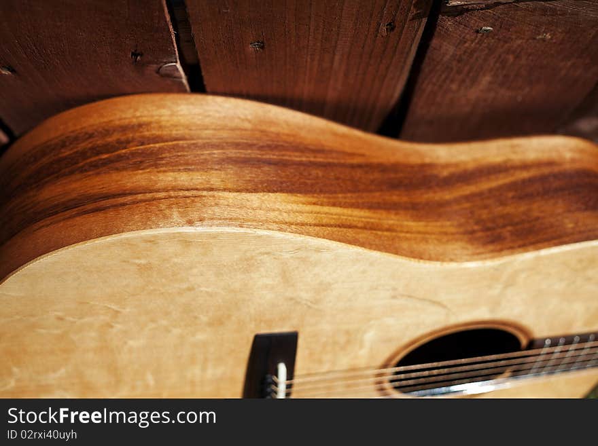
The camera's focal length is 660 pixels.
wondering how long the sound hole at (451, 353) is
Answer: I make the sound hole at (451, 353) about 10.4 centimeters.
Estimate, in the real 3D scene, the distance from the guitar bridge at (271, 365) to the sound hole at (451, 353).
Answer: About 15.7 centimeters.
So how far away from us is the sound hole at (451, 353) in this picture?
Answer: I'd say 52.2 centimeters.
